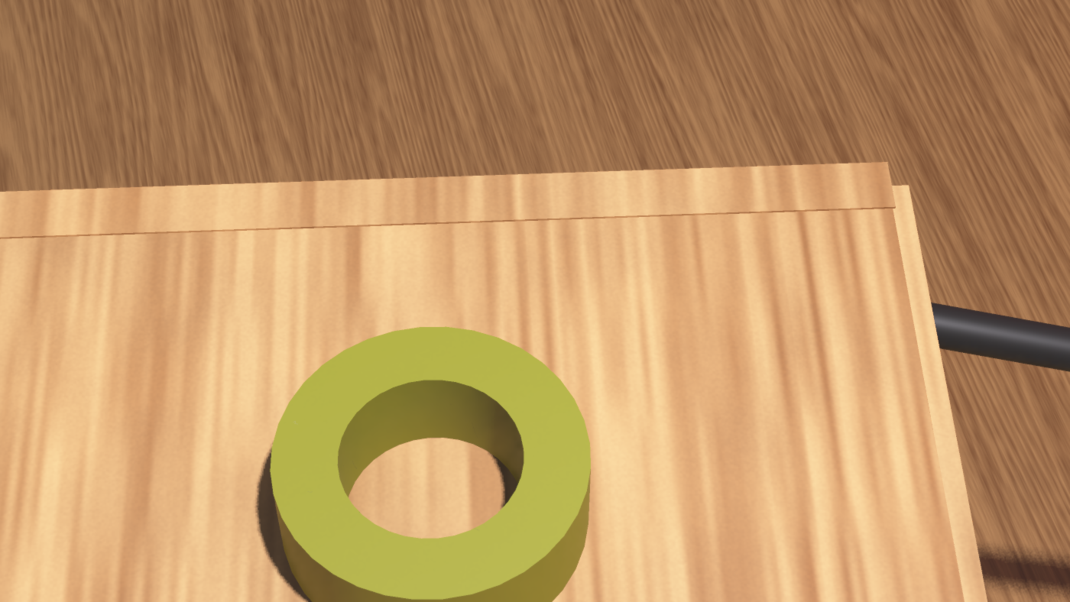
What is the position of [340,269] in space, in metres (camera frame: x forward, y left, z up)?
(0.413, 0.038, 0.006)

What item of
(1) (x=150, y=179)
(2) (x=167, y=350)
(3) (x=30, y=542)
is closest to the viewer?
(3) (x=30, y=542)

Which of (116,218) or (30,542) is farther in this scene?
(116,218)

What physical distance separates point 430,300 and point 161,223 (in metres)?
0.056

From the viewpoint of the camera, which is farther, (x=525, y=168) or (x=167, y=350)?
(x=525, y=168)

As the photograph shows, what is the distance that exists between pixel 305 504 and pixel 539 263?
3.10 inches

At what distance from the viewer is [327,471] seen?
0.364m

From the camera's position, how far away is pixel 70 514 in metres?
0.381

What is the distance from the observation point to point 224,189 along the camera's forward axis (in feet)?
1.392

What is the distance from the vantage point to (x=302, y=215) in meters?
0.420

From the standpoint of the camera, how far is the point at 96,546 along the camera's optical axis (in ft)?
1.237

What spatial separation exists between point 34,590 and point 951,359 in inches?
21.98

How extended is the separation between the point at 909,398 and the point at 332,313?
0.110 m

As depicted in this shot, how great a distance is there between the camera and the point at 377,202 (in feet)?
1.386

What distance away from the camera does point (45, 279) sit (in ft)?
1.351

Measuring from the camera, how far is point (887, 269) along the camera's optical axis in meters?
0.413

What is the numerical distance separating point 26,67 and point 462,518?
0.635 m

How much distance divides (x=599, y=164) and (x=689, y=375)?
533mm

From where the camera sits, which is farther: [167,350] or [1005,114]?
[1005,114]

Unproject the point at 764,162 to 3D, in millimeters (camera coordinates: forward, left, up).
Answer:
(928, -100, 60)

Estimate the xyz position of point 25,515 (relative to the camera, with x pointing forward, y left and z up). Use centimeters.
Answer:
(38.1, 9.1, -3.8)

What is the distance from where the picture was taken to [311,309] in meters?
0.408

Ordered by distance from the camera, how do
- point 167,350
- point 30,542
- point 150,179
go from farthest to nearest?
point 150,179 → point 167,350 → point 30,542
